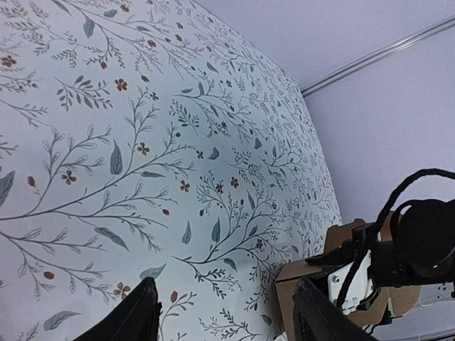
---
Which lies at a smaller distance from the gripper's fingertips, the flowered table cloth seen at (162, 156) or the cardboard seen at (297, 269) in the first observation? the flowered table cloth
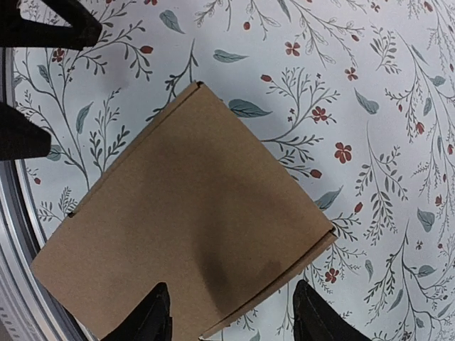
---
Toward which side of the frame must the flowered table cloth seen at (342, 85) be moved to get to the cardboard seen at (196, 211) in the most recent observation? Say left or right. left
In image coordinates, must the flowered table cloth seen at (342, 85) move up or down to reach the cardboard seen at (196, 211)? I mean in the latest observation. down
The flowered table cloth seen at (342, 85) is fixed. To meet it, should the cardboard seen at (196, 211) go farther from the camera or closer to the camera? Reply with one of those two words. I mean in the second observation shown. farther
